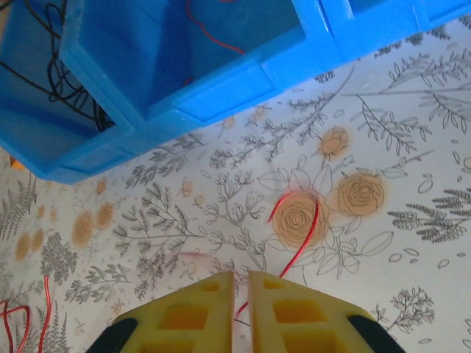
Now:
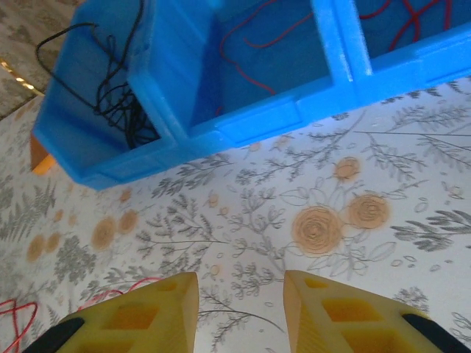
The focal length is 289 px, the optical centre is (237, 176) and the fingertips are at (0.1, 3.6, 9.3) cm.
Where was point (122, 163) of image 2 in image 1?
[83, 155]
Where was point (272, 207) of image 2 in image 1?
[250, 194]
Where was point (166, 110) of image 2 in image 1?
[113, 90]
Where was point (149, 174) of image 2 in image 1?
[120, 163]
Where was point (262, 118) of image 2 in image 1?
[225, 88]
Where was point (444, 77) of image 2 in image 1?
[452, 12]
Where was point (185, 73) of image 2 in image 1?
[138, 43]
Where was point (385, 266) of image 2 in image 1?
[381, 262]
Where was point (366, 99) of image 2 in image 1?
[351, 52]
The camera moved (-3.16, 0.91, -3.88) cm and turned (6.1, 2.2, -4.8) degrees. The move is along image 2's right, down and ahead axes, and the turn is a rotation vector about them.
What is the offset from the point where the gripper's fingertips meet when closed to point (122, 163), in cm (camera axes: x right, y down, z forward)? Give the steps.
Same point in image 1: (83, 155)
Lens distortion: small
Without the rotation = (83, 155) rotated by (-6.1, -2.2, 4.8) degrees = (70, 172)
Parallax in x = 70 - 122 = -52 px
Pixels from centre = 70 - 237 = -167 px
Depth = (focal length × move right - pixels from centre × move ahead) / parallax = (289 × (-3.16) - (-167) × (-3.88)) / (-52) = (-913.24 - 647.96) / (-52) = -1561.2 / (-52) = 30.0 cm
Right of the camera = (x - centre x) × depth / focal length = (122 - 237) × 30.0 / 289 = -11.9 cm
Down from the camera = (y - centre y) × depth / focal length = (163 - 176) × 30.0 / 289 = -1.3 cm
Offset = (right, down, depth) - fingertips = (-11.9, -1.3, 30.0) - (0.1, 3.6, 9.3) = (-12.0, -4.9, 20.7) cm
Between the fingers? no
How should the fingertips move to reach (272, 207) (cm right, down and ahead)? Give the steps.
Same point in image 1: (250, 194)
Lens distortion: small
Without the rotation = (250, 194) rotated by (-6.1, -2.2, 4.8) degrees = (236, 226)
Parallax in x = 236 - 272 = -36 px
Pixels from centre = 236 - 237 = -1 px
Depth = (focal length × move right - pixels from centre × move ahead) / parallax = (289 × (-3.16) - (-1) × (-3.88)) / (-36) = (-913.24 - 3.88) / (-36) = -917.12 / (-36) = 25.5 cm
Right of the camera = (x - centre x) × depth / focal length = (272 - 237) × 25.5 / 289 = 3.1 cm
Down from the camera = (y - centre y) × depth / focal length = (207 - 176) × 25.5 / 289 = 2.7 cm
Offset = (right, down, depth) - fingertips = (3.1, 2.7, 25.5) - (0.1, 3.6, 9.3) = (3.0, -0.9, 16.2) cm
Between the fingers? no
